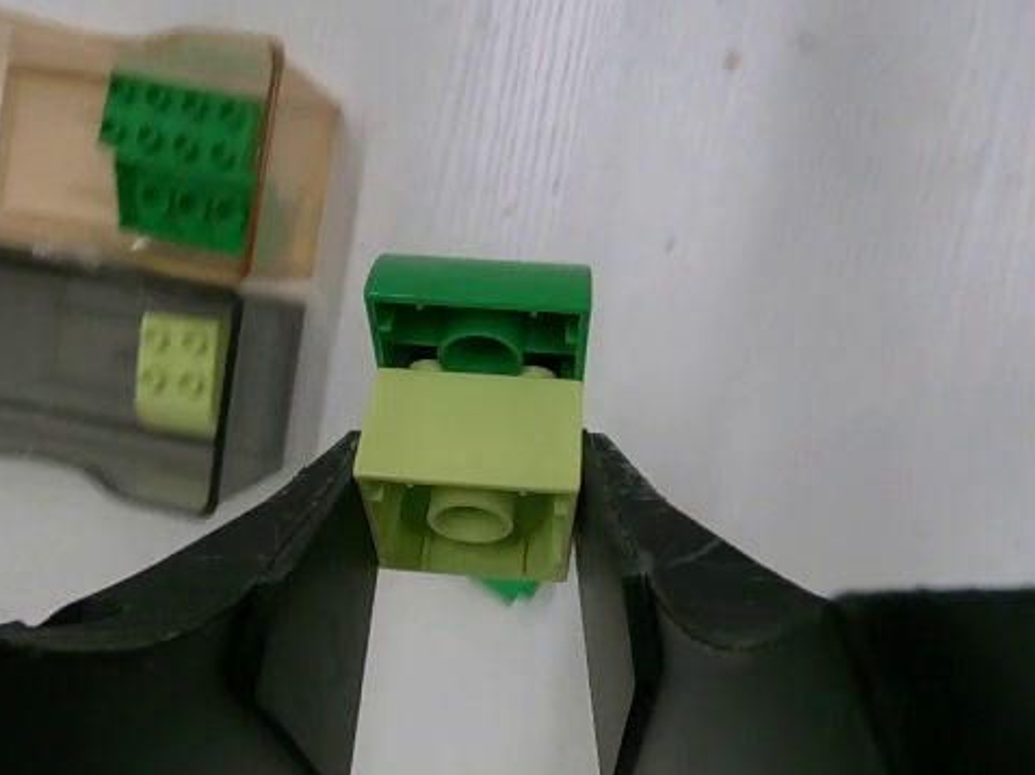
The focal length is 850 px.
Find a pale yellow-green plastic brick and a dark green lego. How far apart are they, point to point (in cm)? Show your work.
Pale yellow-green plastic brick: at (180, 347), depth ≈ 32.6 cm
Dark green lego: at (468, 314), depth ≈ 12.7 cm
Gap across the image ≈ 12.0 cm
Depth gap = 32.6 − 12.7 = 19.9 cm
Distance = √(gap across the image² + depth gap²) = √(12.0² + 19.9²) = 23.2 cm
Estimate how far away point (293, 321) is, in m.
0.331
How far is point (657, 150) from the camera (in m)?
0.317
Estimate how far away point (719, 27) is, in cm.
31.1
